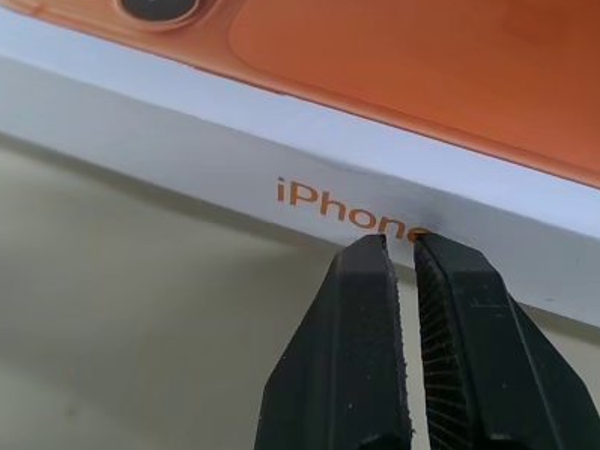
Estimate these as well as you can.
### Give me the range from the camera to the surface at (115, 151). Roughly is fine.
11 centimeters

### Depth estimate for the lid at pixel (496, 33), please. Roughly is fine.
11 centimeters

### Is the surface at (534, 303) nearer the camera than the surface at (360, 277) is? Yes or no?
No

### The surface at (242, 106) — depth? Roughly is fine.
10 centimeters

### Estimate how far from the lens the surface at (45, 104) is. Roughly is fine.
11 centimeters

